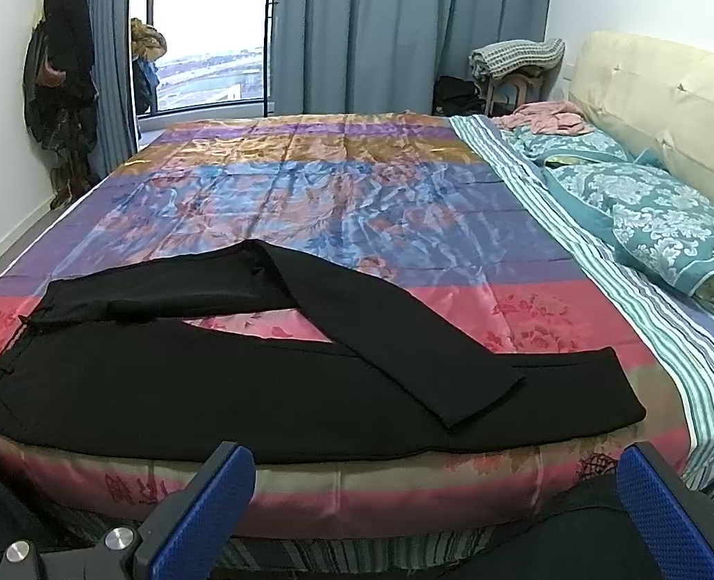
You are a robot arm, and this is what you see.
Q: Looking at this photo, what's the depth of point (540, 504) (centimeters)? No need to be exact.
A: 34 cm
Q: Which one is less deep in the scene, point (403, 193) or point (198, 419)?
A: point (198, 419)
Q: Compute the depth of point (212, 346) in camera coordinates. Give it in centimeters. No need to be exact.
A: 46 cm
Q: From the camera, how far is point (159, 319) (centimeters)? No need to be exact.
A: 54 cm
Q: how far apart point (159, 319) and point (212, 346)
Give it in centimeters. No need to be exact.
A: 14 cm
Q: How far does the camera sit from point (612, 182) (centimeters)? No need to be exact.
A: 93 cm
